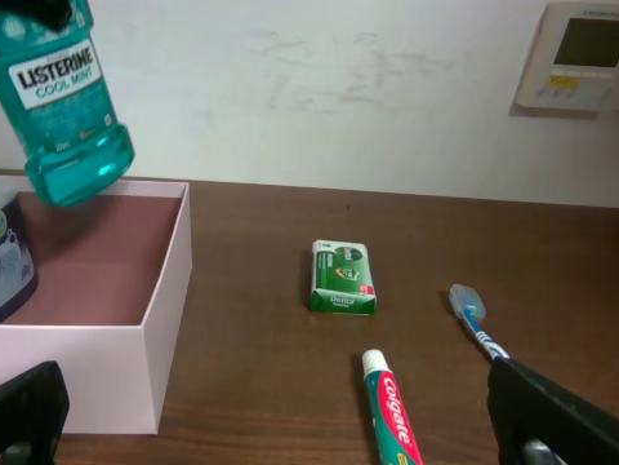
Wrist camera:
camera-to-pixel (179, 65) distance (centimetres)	53.6
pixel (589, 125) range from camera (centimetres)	62.9
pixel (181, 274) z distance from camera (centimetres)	33.3
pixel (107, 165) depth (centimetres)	26.8
